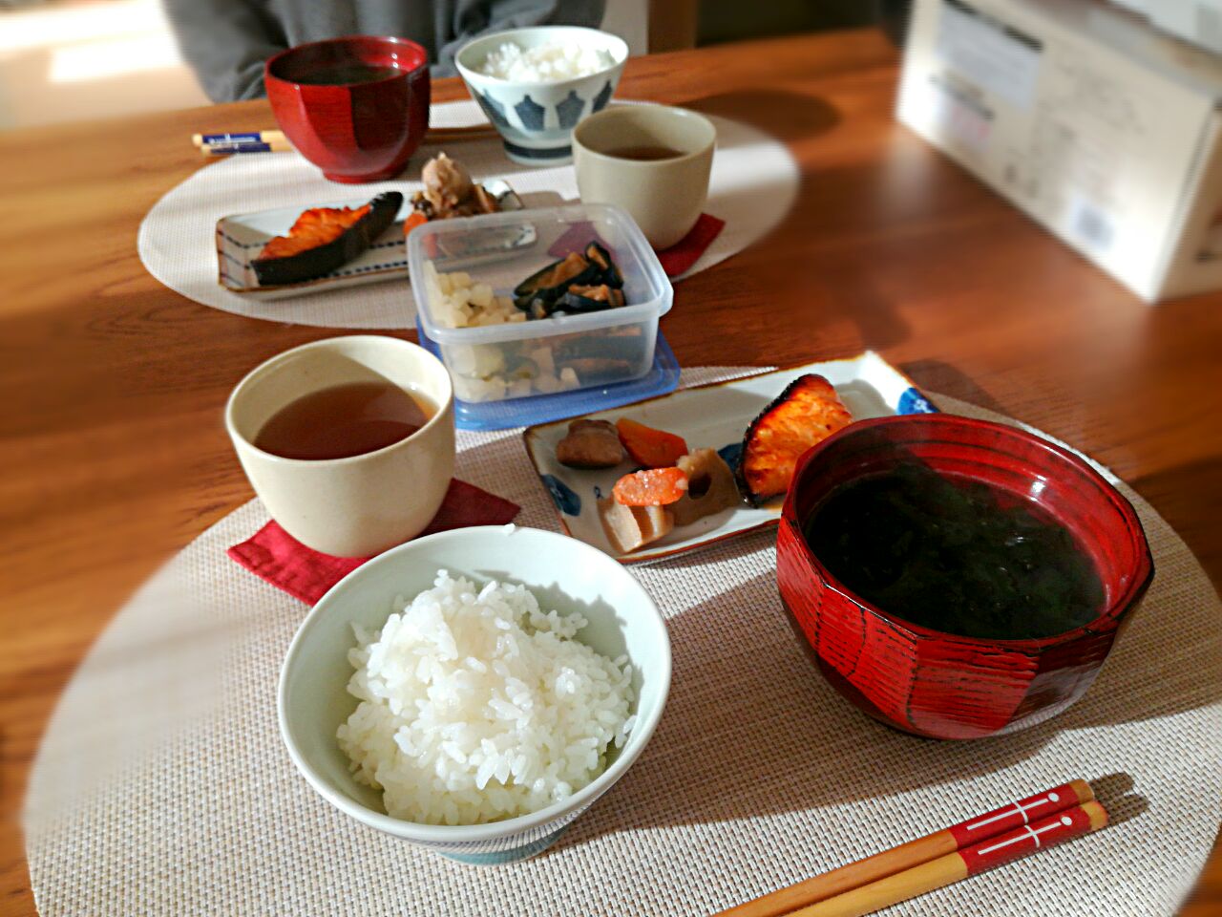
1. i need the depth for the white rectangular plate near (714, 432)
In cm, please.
roughly 53.2 cm
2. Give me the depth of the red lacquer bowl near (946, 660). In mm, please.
roughly 351 mm
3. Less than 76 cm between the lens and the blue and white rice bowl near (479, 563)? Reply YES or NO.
YES
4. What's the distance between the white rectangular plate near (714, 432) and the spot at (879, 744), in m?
roughly 0.174 m
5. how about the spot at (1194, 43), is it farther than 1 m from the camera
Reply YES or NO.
NO
